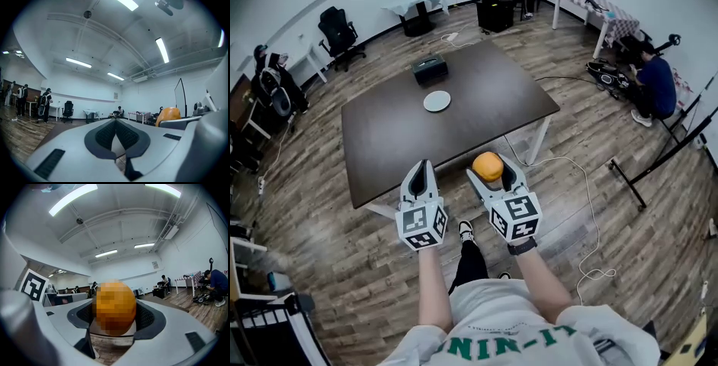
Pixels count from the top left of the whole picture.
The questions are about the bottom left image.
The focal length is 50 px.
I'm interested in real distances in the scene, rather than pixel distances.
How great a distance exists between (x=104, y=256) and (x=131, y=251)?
2.29 m

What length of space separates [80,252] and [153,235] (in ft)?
16.74

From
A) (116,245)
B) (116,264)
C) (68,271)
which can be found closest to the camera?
(68,271)

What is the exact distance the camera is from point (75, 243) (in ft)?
8.16

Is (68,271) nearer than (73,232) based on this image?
No

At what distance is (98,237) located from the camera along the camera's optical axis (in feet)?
8.33

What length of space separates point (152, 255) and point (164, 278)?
233.6 cm

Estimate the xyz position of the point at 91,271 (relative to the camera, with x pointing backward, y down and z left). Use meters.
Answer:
(-4.712, -0.213, 2.051)

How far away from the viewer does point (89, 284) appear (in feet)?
14.79

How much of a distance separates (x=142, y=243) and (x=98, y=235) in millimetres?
2923

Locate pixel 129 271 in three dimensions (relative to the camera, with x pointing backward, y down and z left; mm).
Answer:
(-4187, -158, -1225)

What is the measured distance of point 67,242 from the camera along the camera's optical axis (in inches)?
87.77

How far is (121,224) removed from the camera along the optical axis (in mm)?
2040

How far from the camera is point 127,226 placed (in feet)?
6.94

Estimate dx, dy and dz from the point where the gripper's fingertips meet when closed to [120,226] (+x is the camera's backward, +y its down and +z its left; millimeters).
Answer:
(-2010, -2300, -273)

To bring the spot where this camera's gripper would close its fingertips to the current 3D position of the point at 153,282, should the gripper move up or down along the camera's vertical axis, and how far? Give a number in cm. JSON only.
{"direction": "down", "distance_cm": 68.8}

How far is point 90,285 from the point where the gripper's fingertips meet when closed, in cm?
503.7

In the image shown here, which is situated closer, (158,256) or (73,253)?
(73,253)

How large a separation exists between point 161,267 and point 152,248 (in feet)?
5.83

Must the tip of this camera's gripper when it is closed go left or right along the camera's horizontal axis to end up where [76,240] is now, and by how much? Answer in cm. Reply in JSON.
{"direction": "left", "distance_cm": 205.7}

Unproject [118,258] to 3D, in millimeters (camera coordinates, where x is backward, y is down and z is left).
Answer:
(-4512, -1293, -320)

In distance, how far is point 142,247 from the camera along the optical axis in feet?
12.13

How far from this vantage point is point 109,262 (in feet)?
15.17

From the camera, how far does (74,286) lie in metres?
4.88

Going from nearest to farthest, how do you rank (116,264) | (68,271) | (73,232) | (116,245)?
(73,232) < (68,271) < (116,245) < (116,264)

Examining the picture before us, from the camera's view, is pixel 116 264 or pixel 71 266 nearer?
pixel 71 266

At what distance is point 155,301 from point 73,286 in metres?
6.65
